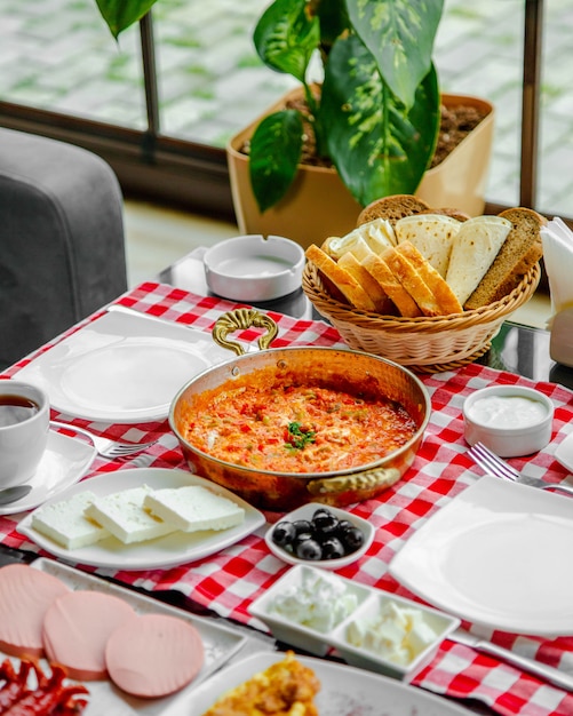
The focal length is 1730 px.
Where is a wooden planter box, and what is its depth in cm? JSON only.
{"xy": [336, 203], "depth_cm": 226.4}
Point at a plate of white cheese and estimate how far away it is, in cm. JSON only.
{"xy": [141, 520], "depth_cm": 132.7}
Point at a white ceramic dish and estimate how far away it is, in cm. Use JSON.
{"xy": [150, 548], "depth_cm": 132.4}
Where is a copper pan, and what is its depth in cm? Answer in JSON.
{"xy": [313, 375], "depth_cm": 152.0}
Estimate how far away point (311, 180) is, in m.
2.26
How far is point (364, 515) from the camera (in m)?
1.37
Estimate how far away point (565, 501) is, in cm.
135.9
